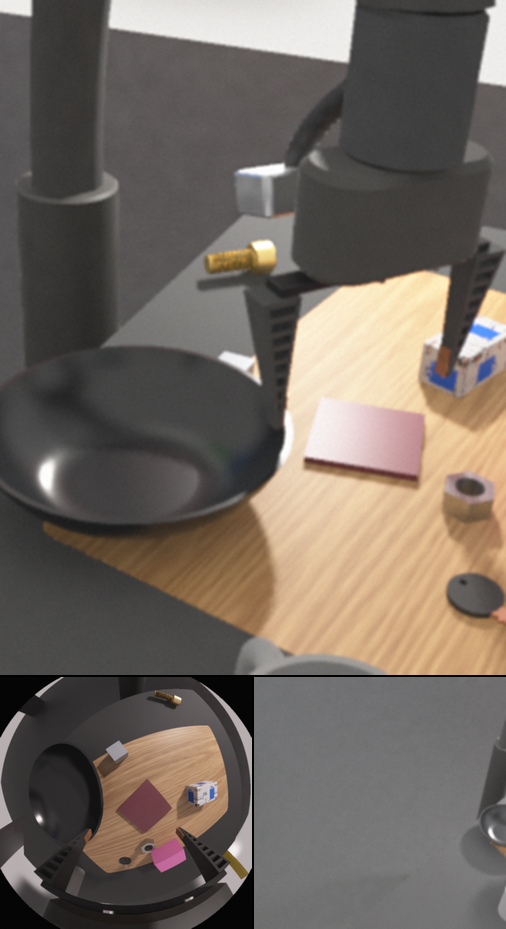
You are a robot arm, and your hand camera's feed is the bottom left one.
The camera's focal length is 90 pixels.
(1) pointing at the cube located at <117, 751>: required horizontal and vertical move
A: right: 2 cm, up: 10 cm
B: right: 2 cm, down: 10 cm
C: left: 2 cm, down: 10 cm
D: left: 2 cm, up: 10 cm
Solution: D
(2) What distance is the block located at <168, 855> from the robot's fingertips?
A: 6 cm
B: 15 cm
C: 10 cm
Solution: C
(3) left or right of the gripper, the box located at <201, 792>?
A: left
B: right
Solution: B
(4) Would the gripper still be short of the cube located at <117, 751> after advancing 4 cm in the direction it points?
A: No
B: Yes
Solution: A
(5) would 3 cm of forward travel leave the gripper short of the box located at <201, 792>
A: Yes
B: No
Solution: B
(6) How much should the hand move up or down, in its own frame, to line up with the box located at <201, 792>?
A: up: 5 cm
B: down: 5 cm
Solution: A
